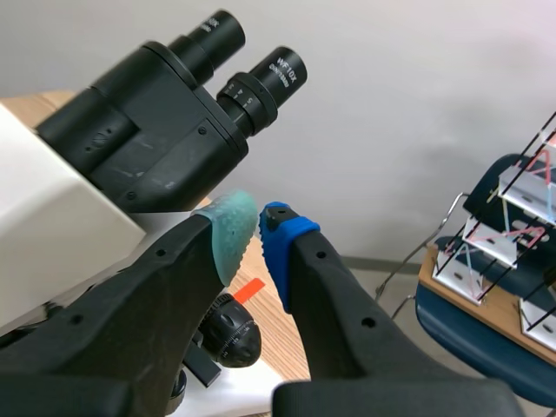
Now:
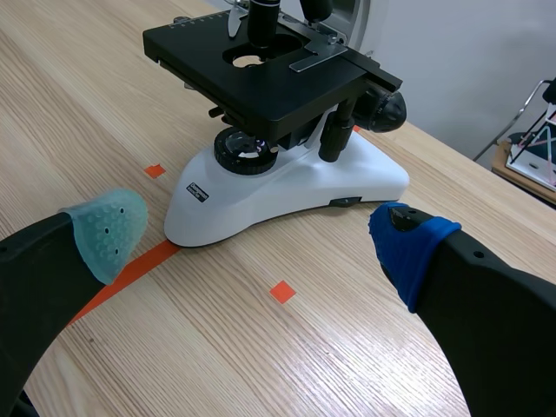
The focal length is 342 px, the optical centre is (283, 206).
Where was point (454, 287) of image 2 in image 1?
on the gripper
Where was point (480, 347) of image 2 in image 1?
on the gripper
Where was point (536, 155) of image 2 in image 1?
[461, 264]
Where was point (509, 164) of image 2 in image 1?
[435, 276]
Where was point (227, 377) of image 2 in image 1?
out of view
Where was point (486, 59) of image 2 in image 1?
[413, 166]
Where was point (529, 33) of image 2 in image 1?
[447, 147]
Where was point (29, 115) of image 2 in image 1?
out of view
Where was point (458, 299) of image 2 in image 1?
on the gripper
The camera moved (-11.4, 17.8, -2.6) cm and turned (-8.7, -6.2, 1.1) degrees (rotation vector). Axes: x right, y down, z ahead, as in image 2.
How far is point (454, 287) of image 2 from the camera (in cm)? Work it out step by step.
In image 1: it moves with the camera, so can't triangulate
Depth ≈ 8.6 cm
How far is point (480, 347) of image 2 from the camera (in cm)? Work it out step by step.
In image 1: it moves with the camera, so can't triangulate
Depth ≈ 7.8 cm
